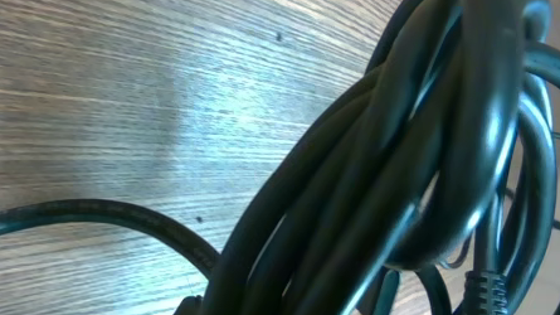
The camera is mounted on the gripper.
Prompt: What's the range from the camera to the point at (196, 121)? Answer in mm. Number only.
Response: 152

Prompt: Given 140 millimeters, is the point at (340, 171) nearer the camera than that?
Response: yes

Prompt: Is the point at (188, 214) nearer the camera than the point at (188, 17) is?
Response: no

